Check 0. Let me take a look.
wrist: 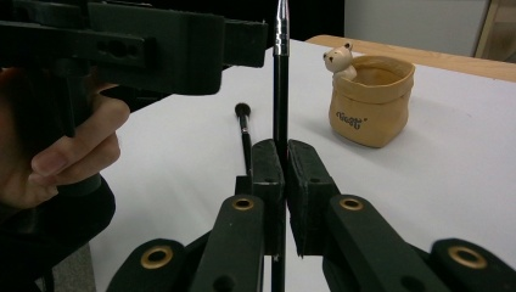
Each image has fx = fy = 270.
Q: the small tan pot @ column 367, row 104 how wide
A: 7.7cm.
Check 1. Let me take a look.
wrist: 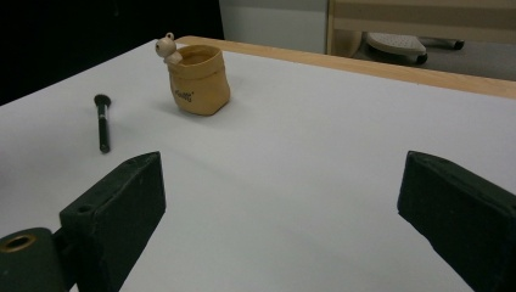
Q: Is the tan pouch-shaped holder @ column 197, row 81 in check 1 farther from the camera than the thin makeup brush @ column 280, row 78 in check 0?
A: Yes.
